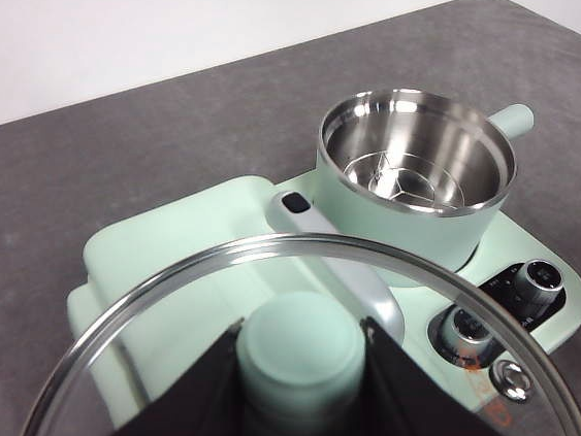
Does the gap between the lens and pixel <52, 167> exceed 200 millimetres? (Y/N)
=> Y
Find the depth of pixel <2, 108>. Measure in mm.
=> Roughly 589 millimetres.
What's the depth of pixel <372, 62> in this frame? Measure in mm.
=> 743 millimetres.
What is the depth value of pixel <231, 225>? Measure in mm.
=> I'd say 381 millimetres.
